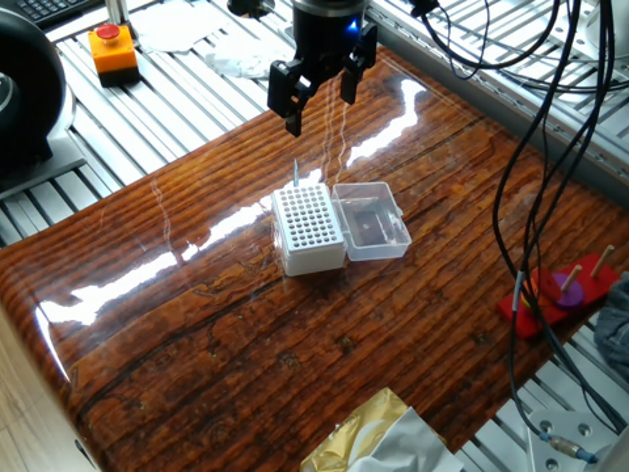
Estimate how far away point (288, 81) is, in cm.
64.3
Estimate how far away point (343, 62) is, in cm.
67.6
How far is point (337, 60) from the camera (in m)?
0.68
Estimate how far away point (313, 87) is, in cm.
67.1
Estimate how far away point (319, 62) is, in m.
0.66
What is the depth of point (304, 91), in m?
0.67
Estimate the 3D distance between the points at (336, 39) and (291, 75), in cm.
5.9
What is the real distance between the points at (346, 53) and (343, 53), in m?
0.003
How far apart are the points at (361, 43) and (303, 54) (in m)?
0.10
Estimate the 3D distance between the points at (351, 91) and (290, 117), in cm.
9.9
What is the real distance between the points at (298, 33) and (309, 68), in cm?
4.0
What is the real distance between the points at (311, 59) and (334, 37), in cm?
4.1
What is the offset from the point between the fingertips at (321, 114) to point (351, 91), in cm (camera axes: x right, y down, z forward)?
3.7, -2.9, 0.0
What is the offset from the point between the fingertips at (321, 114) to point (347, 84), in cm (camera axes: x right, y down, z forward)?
3.2, -3.7, -0.1
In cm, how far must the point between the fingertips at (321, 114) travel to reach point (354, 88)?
5.1
